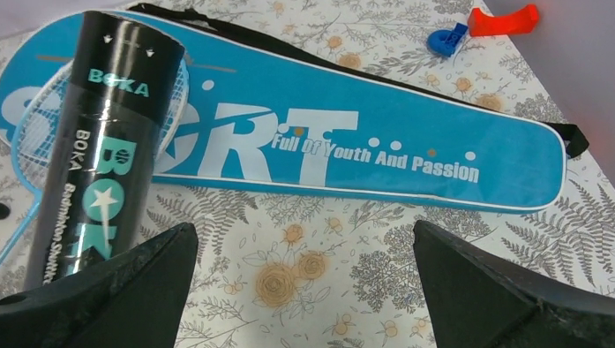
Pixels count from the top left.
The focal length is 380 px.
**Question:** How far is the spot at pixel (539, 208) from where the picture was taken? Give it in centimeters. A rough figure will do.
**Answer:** Its depth is about 38 cm.

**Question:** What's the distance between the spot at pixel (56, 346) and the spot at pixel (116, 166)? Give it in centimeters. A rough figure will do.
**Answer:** About 20 cm apart.

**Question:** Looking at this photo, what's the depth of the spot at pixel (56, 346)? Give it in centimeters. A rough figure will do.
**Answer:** Estimated at 7 cm.

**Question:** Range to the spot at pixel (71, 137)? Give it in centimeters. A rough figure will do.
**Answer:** Approximately 24 cm.

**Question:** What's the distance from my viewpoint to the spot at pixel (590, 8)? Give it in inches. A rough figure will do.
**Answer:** It's roughly 16 in from the lens.

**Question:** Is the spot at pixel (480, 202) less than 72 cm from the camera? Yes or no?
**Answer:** yes

